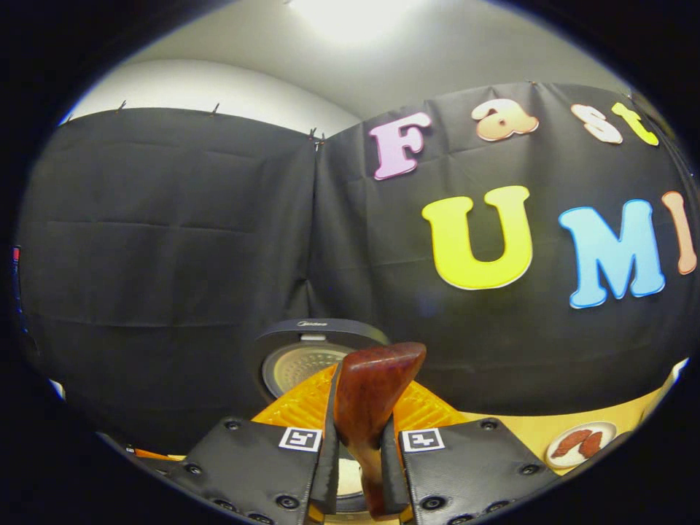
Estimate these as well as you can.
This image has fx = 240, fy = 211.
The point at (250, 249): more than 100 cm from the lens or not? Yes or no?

No

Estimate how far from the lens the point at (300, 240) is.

93.2 cm

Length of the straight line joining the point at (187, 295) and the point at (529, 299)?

103.5 cm

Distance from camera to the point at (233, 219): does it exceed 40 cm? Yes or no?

Yes

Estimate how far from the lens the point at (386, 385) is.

6.9 cm

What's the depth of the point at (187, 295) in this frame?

65.9 cm

